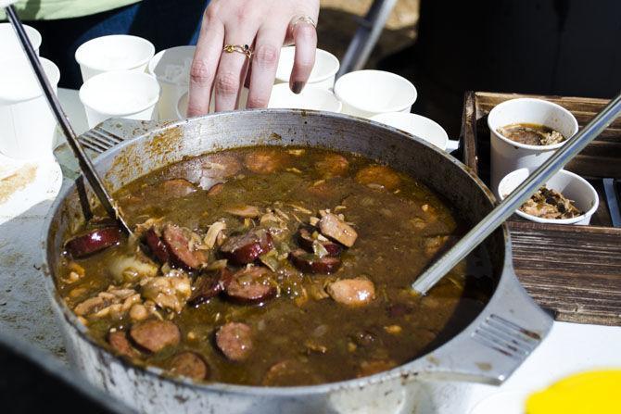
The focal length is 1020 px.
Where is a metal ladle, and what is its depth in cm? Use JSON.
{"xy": [65, 122], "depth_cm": 77.4}
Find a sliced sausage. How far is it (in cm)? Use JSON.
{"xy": [94, 241], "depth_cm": 78.1}
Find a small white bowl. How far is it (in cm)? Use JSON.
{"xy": [561, 186], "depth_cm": 100.9}
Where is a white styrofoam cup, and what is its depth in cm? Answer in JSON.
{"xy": [519, 151], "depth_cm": 102.9}
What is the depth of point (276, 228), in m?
0.808
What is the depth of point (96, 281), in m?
0.773
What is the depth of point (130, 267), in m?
0.777
